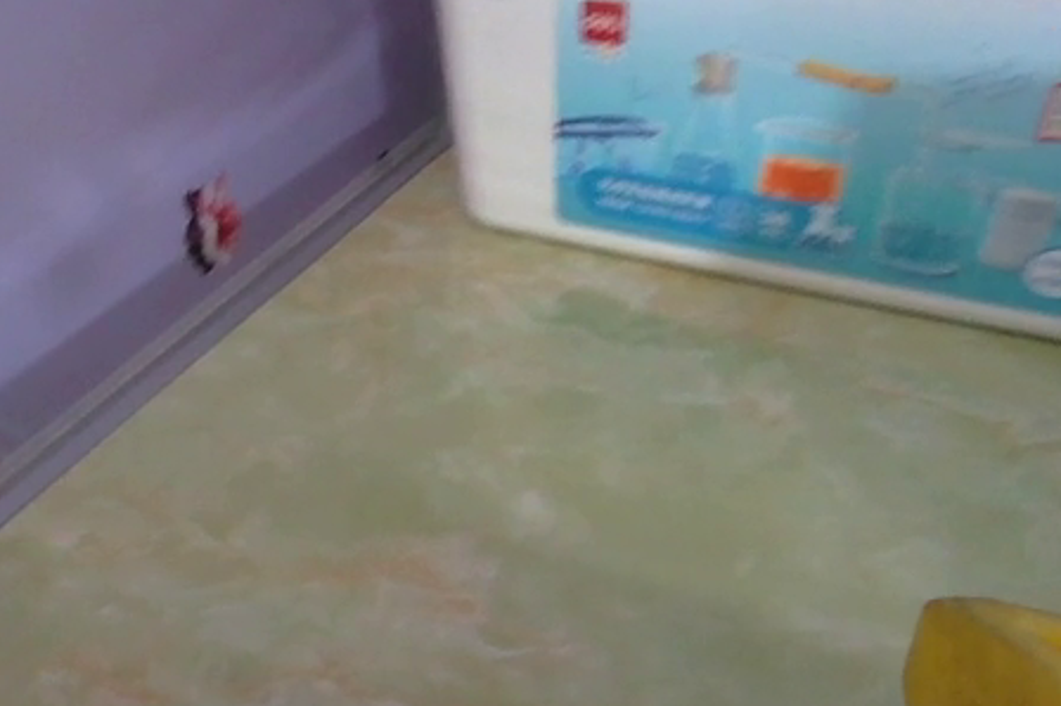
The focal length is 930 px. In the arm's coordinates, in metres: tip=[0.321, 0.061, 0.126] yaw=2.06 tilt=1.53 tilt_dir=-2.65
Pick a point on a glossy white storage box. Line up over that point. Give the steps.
Glossy white storage box: pixel (818, 10)
Where the gripper would land: below the image
Offset right in the image ≈ 0.110 m
Offset up in the image ≈ 0.215 m
Image right, in the arm's axes = (cos(yaw), sin(yaw)) = (cos(2.06), sin(2.06)) = (-0.470, 0.883)
Image up, in the arm's axes = (-sin(yaw), cos(yaw)) = (-0.883, -0.470)
Move = offset right × image right + offset up × image up = 0.110 × (-0.470, 0.883) + 0.215 × (-0.883, -0.470) = (-0.242, -0.004) m
New position = tip + move = (0.321, 0.061) + (-0.242, -0.004) = (0.079, 0.057) m
Distance to move = √((-0.242)² + (-0.004)²) = 0.242 m
Lined up before the move (within 0.02 m)? 0.242 ≥ 0.02, so no
